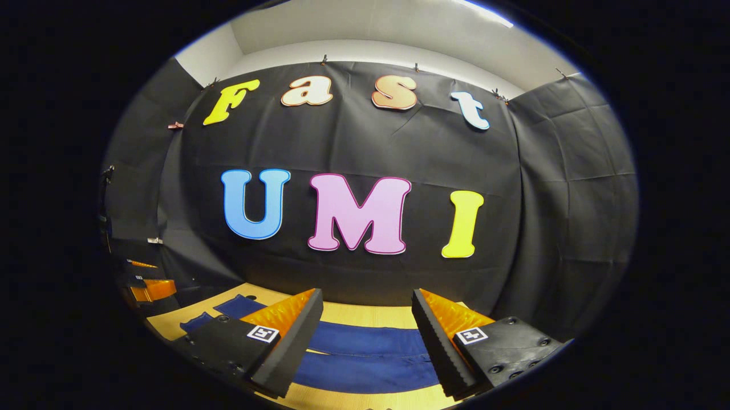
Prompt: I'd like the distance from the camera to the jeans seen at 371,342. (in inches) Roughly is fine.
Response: Approximately 17 inches.

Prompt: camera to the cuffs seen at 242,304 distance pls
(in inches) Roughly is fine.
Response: Approximately 20 inches.

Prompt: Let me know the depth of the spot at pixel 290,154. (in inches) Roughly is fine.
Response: Approximately 25 inches.

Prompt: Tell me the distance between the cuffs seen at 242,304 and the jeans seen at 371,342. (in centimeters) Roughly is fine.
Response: Approximately 53 centimeters.

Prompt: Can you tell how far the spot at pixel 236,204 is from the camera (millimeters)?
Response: Approximately 619 millimeters.

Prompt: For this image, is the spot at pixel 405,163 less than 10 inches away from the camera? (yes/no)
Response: No.

